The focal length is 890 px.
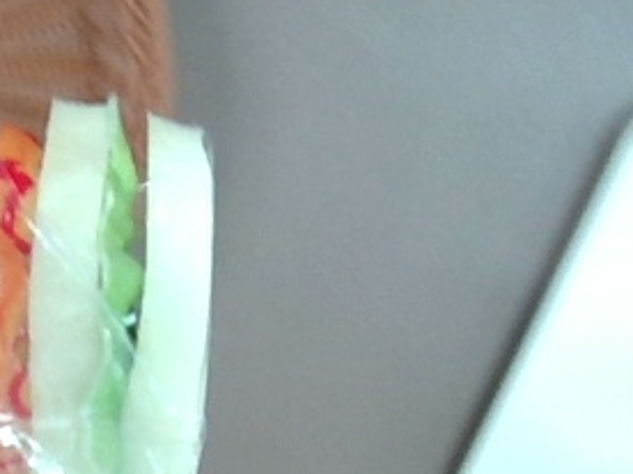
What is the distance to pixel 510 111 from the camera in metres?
0.45

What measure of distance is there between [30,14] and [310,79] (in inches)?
5.35

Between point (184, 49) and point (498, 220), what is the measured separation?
177 millimetres

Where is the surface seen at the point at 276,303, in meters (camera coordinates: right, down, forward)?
(-0.022, 0.034, 0.459)

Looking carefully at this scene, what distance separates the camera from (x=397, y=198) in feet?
1.49

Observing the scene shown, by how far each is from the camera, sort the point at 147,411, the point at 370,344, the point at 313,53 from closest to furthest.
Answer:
the point at 147,411 < the point at 313,53 < the point at 370,344

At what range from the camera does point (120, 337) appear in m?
0.13

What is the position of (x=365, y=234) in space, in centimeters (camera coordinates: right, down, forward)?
(2.3, -0.1, 45.7)

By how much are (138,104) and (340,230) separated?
0.12 metres

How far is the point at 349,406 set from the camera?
1.557 feet

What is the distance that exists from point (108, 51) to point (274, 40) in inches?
3.19

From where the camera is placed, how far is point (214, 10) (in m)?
0.43

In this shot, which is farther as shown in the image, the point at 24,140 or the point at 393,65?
the point at 393,65

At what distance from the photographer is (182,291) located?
13.3cm

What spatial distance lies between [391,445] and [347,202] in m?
0.13

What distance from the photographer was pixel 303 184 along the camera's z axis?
1.471ft

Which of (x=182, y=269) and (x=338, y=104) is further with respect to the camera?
(x=338, y=104)

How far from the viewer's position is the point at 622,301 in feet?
1.55

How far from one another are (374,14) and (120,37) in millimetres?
123

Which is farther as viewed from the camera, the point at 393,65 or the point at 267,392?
the point at 267,392

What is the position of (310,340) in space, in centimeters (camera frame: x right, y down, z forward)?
(-0.4, 5.4, 46.5)

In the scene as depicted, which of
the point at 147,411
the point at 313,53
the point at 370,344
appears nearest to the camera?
the point at 147,411

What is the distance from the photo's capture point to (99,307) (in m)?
0.12
